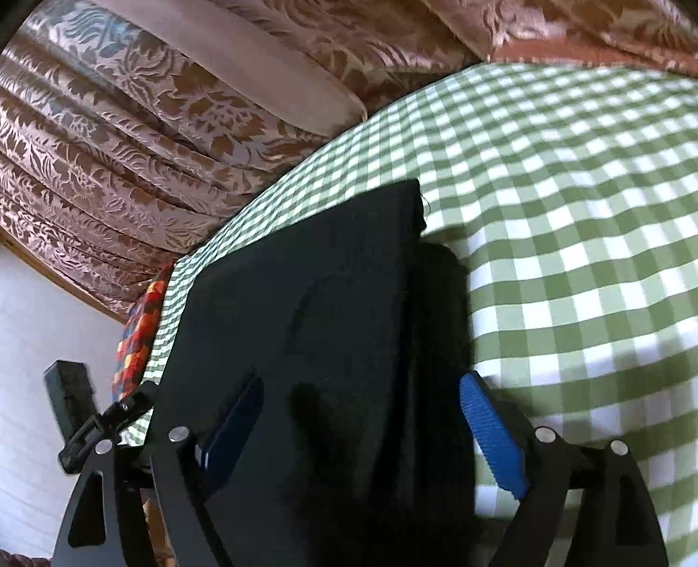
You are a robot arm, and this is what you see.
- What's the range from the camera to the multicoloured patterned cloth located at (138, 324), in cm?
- ~60.6 centimetres
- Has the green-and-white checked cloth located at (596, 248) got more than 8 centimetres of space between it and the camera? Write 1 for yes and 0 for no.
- 1
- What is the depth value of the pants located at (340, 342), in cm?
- ~12.0 centimetres
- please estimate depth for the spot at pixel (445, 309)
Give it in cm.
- ~12.8 centimetres
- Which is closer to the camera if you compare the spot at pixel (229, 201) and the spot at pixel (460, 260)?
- the spot at pixel (460, 260)
